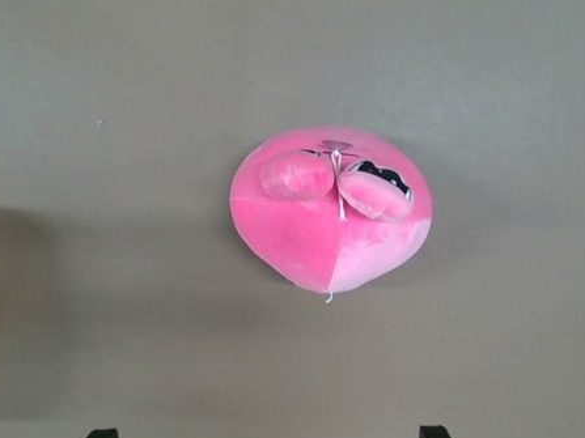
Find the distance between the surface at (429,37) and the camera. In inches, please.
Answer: I'd estimate 20.4 inches.
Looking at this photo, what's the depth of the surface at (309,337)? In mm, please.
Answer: The depth is 562 millimetres.
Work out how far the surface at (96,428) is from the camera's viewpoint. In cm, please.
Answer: Maybe 59.5 centimetres.
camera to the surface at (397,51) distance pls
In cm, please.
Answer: The surface at (397,51) sits about 52.1 centimetres away.
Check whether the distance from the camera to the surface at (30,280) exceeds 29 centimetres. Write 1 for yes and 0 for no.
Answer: 1
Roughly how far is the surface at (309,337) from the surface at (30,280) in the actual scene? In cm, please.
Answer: 32.6 centimetres or so.
